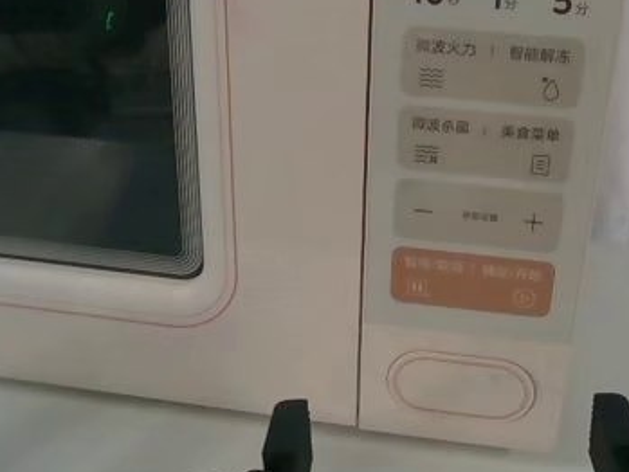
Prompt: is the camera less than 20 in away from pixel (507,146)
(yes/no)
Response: yes

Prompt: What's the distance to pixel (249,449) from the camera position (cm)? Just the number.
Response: 30.6

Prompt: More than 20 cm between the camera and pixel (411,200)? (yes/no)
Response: yes

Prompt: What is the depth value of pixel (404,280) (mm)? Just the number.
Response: 261

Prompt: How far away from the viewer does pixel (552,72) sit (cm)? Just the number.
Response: 21.5

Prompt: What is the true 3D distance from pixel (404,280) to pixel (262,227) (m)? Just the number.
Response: 0.056

